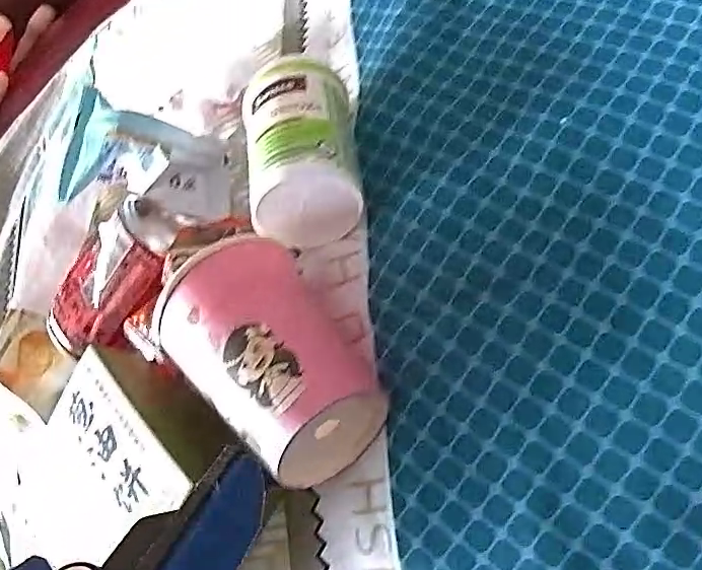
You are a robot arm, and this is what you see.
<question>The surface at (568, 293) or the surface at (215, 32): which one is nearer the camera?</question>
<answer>surface at (568, 293)</answer>
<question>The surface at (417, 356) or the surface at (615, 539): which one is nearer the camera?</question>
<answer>surface at (615, 539)</answer>
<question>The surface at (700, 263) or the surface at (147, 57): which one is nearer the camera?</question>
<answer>surface at (700, 263)</answer>
